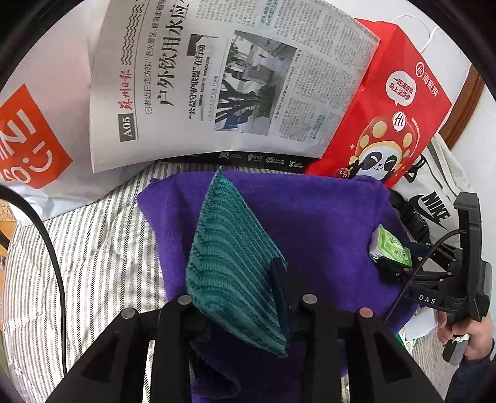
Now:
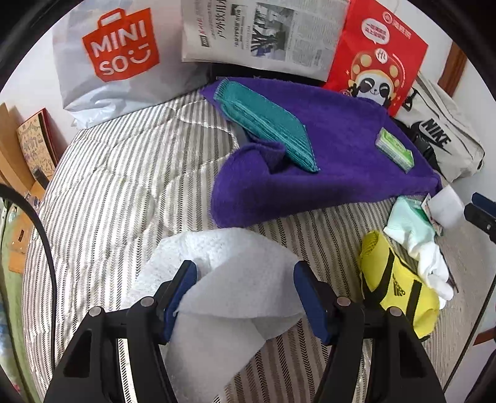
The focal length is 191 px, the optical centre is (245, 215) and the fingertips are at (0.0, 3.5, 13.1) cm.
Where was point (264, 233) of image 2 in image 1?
out of view
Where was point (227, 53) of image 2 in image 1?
[171, 137]
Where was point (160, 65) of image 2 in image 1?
[73, 165]
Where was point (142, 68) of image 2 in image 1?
[50, 176]
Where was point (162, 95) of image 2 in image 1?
[91, 196]
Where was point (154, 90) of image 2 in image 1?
[76, 193]
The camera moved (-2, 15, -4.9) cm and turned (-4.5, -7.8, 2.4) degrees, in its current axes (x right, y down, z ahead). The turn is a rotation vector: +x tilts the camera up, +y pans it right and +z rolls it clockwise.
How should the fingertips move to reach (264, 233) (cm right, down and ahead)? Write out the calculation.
Match in image 1: out of view, so can't triangulate
Depth by eye ≈ 14.8 cm
Right of the camera = (x − centre x) × depth ÷ focal length = (264 − 245) × 14.8 ÷ 191 = 1.5 cm
Down from the camera = (y − centre y) × depth ÷ focal length = (233 − 215) × 14.8 ÷ 191 = 1.4 cm
From the fingertips = (right, down, depth) − fingertips = (1.5, 1.4, 14.8) − (0.0, 3.5, 13.1) = (1.5, -2.1, 1.7) cm
Between the fingers? no
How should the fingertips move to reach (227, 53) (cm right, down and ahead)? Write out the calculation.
Match in image 1: (171, 137)
Lens distortion: too large to triangulate
Depth by eye ≈ 18.8 cm
Right of the camera ≈ -2.5 cm
Down from the camera ≈ -22.1 cm
From the fingertips = (right, down, depth) − fingertips = (-2.5, -22.1, 18.8) − (0.0, 3.5, 13.1) = (-2.5, -25.6, 5.7) cm
Between the fingers? no
